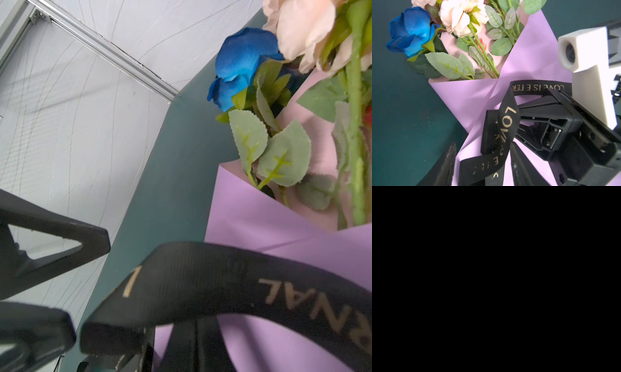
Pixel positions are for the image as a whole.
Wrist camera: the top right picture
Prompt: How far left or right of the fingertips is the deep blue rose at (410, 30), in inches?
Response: Left by 3.6 inches

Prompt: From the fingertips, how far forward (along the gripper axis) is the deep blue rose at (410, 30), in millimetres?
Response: 94 millimetres

